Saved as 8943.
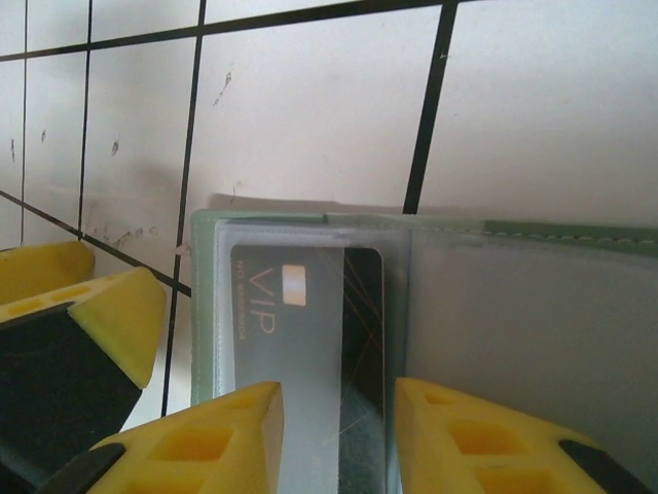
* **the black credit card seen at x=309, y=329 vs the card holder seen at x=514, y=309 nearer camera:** the card holder
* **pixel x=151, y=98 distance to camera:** 0.175 m
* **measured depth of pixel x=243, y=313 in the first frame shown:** 0.131 m
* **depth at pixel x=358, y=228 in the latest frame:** 0.108 m
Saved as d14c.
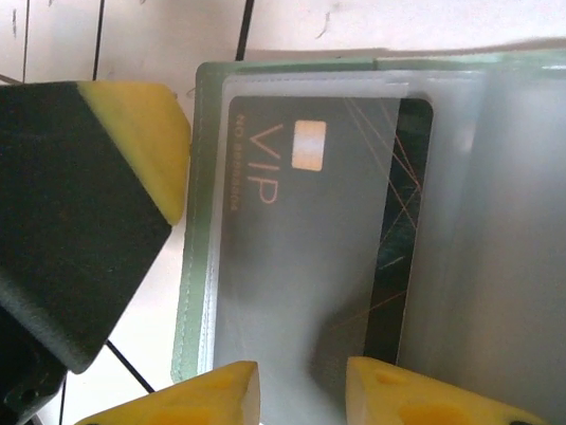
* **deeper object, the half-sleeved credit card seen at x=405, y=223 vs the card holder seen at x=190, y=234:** the card holder
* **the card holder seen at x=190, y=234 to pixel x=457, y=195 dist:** 0.084 m
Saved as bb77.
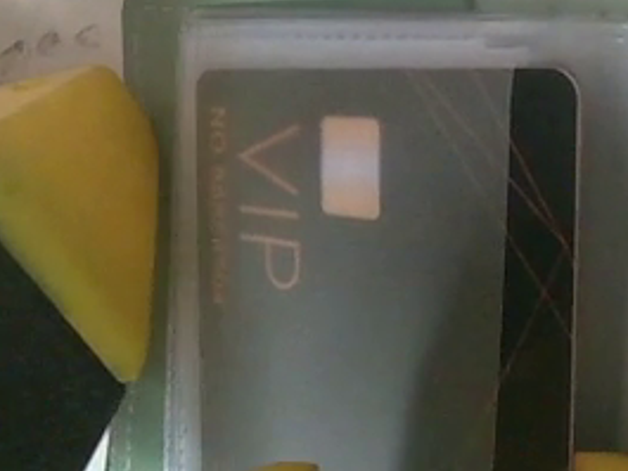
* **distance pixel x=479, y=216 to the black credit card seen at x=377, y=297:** 0.018 m
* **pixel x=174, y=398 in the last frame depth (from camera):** 0.141 m
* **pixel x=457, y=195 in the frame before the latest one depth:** 0.084 m
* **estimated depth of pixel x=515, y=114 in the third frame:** 0.095 m
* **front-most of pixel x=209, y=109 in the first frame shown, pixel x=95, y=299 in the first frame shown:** pixel x=95, y=299 in the first frame shown
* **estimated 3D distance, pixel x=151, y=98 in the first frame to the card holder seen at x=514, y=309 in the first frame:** 0.166 m
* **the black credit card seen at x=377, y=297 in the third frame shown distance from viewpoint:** 0.111 m
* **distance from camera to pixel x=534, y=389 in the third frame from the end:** 0.086 m
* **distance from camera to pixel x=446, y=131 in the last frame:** 0.101 m
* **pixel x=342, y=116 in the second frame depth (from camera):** 0.100 m
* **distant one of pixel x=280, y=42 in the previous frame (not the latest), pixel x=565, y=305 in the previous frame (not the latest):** pixel x=280, y=42 in the previous frame (not the latest)
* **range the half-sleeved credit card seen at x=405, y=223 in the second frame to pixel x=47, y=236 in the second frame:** 0.071 m
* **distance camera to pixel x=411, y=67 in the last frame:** 0.104 m
